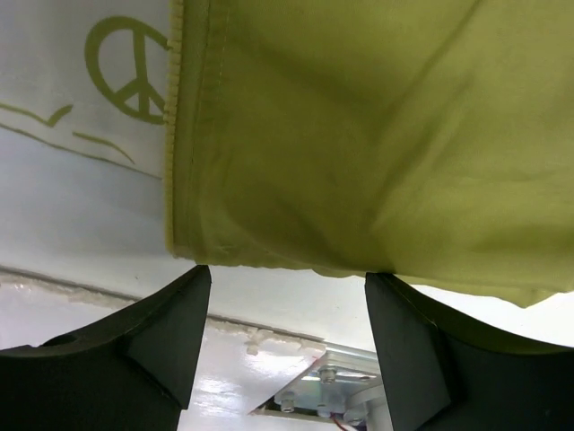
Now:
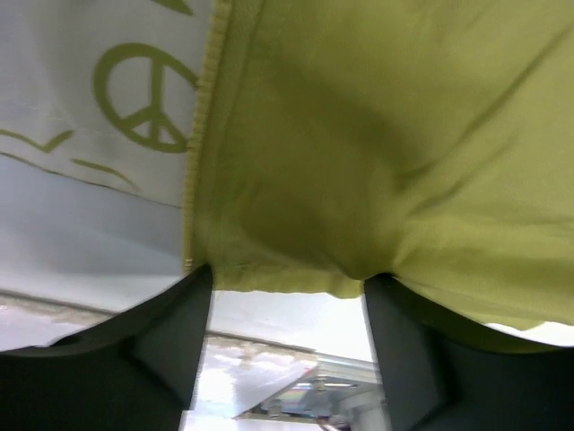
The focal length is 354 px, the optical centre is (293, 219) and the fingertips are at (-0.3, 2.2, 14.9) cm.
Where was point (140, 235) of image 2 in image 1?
[139, 211]
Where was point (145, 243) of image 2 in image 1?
[145, 220]
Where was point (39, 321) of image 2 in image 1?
[58, 300]
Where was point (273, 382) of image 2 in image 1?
[283, 372]
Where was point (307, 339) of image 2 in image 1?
[312, 327]
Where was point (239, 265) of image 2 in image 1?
[223, 246]
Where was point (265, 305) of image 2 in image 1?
[267, 289]
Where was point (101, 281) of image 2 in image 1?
[109, 262]
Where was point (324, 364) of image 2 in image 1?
[332, 353]
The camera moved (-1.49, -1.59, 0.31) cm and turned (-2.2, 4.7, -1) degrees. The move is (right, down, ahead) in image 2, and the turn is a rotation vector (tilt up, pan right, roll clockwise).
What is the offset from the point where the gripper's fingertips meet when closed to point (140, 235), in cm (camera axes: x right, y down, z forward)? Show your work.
In image 1: (139, 211)
Lens distortion: small
Corrected for the turn = (139, 211) rotated by (2.2, -4.7, 1) degrees = (103, 194)
Disparity in y = 194 - 235 = -41 px
Pixels from centre = 194 - 219 = -25 px
Depth = (focal length × move down - pixels from centre × move ahead) / disparity = (354 × (-1.59) - (-25) × 0.31) / (-41) = (-562.86 - (-7.75)) / (-41) = -555.11 / (-41) = 13.5 cm
Right of the camera = (x - centre x) × depth / focal length = (140 - 293) × 13.5 / 354 = -5.8 cm
Down from the camera = (y - centre y) × depth / focal length = (235 - 219) × 13.5 / 354 = 0.6 cm
Offset = (right, down, depth) - fingertips = (-5.8, 0.6, 13.5) - (-0.3, 2.2, 14.9) = (-5.5, -1.6, -1.4) cm
Between the fingers? no
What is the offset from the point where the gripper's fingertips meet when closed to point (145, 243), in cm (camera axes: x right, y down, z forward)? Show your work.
In image 1: (145, 220)
Lens distortion: small
Corrected for the turn = (145, 220) rotated by (2.2, -4.7, 1) degrees = (110, 203)
Disparity in y = 203 - 243 = -40 px
Pixels from centre = 203 - 219 = -16 px
Depth = (focal length × move down - pixels from centre × move ahead) / disparity = (354 × (-1.59) - (-16) × 0.31) / (-40) = (-562.86 - (-4.96)) / (-40) = -557.9 / (-40) = 13.9 cm
Right of the camera = (x - centre x) × depth / focal length = (145 - 293) × 13.9 / 354 = -5.8 cm
Down from the camera = (y - centre y) × depth / focal length = (243 - 219) × 13.9 / 354 = 0.9 cm
Offset = (right, down, depth) - fingertips = (-5.8, 0.9, 13.9) - (-0.3, 2.2, 14.9) = (-5.5, -1.3, -1.0) cm
Between the fingers? no
